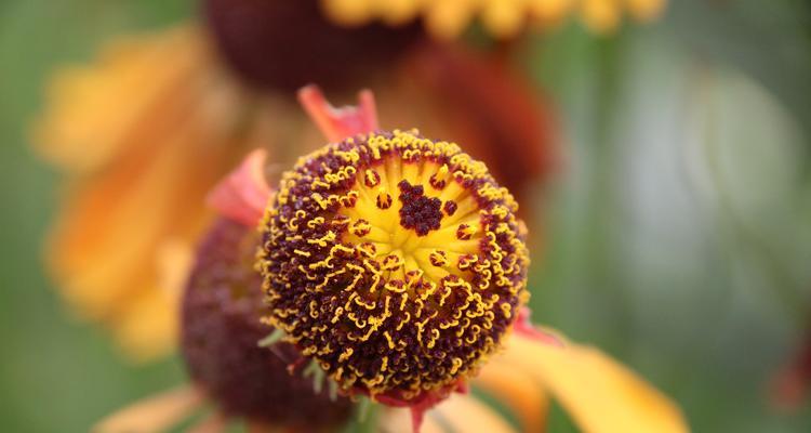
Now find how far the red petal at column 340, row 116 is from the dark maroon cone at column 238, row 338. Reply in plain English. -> About 26 mm.
